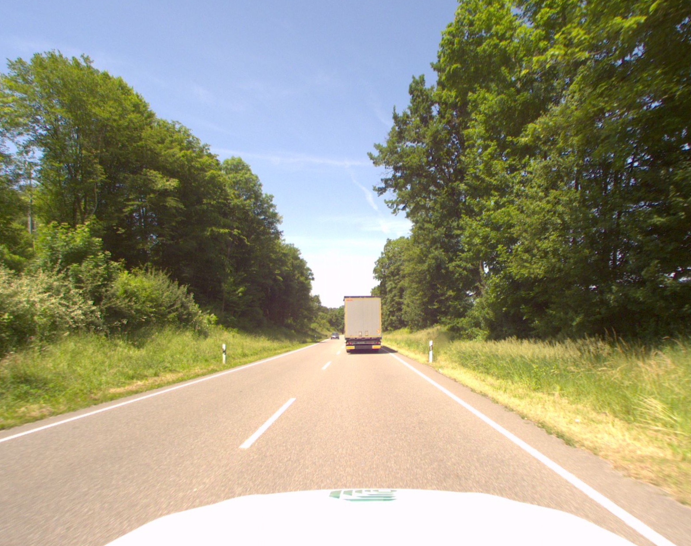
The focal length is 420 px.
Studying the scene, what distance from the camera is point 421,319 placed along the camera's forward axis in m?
52.1

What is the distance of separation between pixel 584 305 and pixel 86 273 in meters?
21.8

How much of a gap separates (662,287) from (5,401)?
16713 millimetres

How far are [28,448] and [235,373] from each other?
10466 mm

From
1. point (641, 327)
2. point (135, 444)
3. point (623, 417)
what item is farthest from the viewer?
point (641, 327)

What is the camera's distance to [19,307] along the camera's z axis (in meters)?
16.3

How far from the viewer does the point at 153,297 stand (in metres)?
26.4

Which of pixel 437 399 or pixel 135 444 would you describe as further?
pixel 437 399

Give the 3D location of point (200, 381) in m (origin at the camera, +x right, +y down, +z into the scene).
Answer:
(-4.80, 3.56, 13.62)

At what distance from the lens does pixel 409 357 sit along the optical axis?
23374 mm

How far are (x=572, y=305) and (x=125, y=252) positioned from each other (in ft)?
117

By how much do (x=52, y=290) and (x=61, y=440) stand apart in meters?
16.1

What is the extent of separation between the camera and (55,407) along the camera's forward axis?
8344mm

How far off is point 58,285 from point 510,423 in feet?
68.9

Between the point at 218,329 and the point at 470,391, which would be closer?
the point at 470,391

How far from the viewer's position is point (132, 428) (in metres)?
6.74

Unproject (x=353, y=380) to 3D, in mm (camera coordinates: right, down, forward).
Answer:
(269, 3354, 12725)

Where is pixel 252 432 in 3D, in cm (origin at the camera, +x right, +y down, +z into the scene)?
(-142, 241, 616)

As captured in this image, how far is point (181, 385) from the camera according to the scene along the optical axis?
12407mm

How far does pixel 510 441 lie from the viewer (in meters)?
5.43

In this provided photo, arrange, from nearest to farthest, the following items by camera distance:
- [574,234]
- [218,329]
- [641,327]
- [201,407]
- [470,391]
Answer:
[201,407]
[470,391]
[574,234]
[641,327]
[218,329]

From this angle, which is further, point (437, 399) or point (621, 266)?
point (621, 266)

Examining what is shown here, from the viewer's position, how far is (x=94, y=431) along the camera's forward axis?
6.59 m
